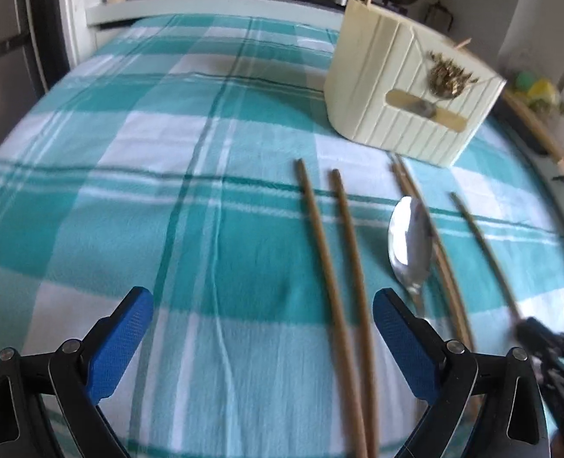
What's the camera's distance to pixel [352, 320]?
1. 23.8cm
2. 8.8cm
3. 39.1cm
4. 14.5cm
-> 4. 14.5cm
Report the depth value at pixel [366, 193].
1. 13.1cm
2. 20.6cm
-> 2. 20.6cm
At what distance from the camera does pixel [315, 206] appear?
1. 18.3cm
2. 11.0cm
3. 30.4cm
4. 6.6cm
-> 1. 18.3cm
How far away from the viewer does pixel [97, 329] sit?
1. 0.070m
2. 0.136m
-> 1. 0.070m
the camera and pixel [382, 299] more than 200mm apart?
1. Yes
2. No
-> 2. No
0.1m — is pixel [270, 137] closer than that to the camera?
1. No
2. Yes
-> 1. No
